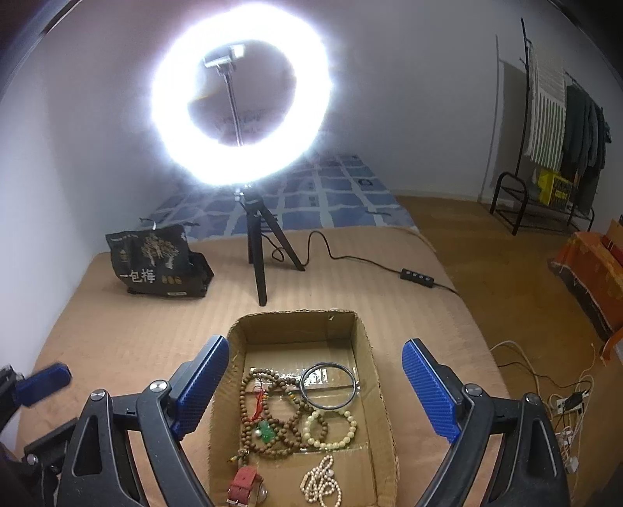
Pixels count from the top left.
Which one is closer to the lens, the point at (241, 180) or the point at (134, 168), in this image?
Answer:
point at (241, 180)
Determine whether the point at (466, 404) or the point at (393, 203) is closer to the camera.
Answer:
point at (466, 404)
Say the depth of the point at (372, 158). Use m. Number only.
Answer:
1.503
How far does the point at (369, 473) lie from the point of view of this shot, in m? Number only.
Answer:
0.189
Report the depth value at the point at (245, 346). Use m. Number only.
Answer:
0.323
